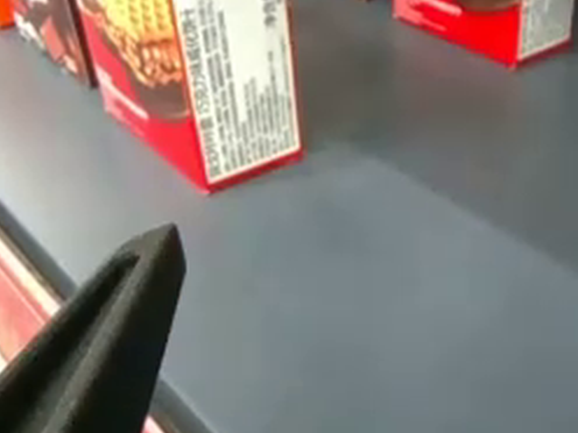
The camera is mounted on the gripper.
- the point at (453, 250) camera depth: 26.7 cm.
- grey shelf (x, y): (569, 324)
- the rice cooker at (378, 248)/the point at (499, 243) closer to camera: Not visible.
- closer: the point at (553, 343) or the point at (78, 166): The point at (553, 343).
